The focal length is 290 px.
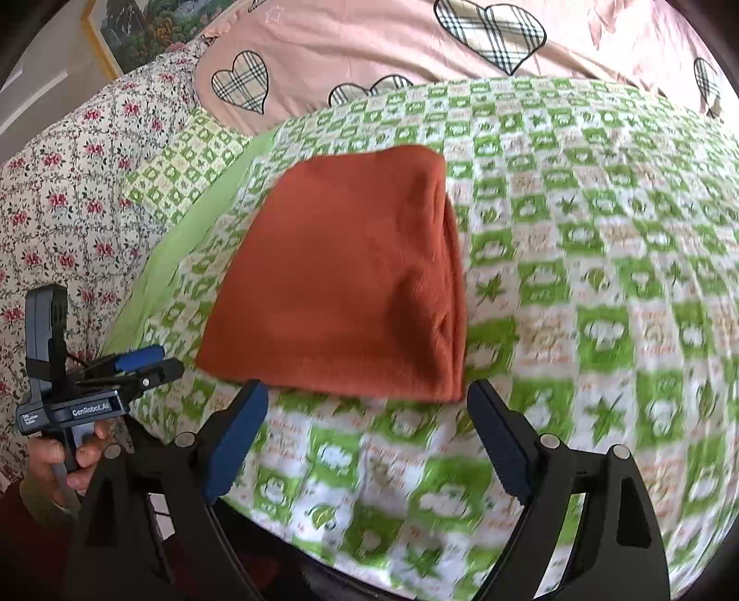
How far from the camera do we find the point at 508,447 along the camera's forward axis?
73 millimetres

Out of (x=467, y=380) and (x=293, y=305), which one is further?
(x=293, y=305)

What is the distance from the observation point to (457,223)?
25.8cm

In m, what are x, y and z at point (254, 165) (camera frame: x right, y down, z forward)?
(-0.242, -0.299, 0.522)

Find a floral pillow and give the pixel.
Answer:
(69, 194)

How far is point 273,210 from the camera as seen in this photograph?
0.306 metres

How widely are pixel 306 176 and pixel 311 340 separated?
25.4cm

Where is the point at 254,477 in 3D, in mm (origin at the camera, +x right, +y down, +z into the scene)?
(-87, 132, 176)

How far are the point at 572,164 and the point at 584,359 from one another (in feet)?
0.777

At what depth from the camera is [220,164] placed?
62.6 cm

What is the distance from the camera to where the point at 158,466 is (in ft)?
0.177

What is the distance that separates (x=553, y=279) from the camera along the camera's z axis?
0.167 m

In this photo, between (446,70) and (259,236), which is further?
(446,70)

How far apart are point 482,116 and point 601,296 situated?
0.335 m

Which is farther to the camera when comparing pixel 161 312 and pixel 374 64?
pixel 374 64

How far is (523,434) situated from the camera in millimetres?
72

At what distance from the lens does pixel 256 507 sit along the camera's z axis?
0.165m

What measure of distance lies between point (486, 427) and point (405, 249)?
0.143m
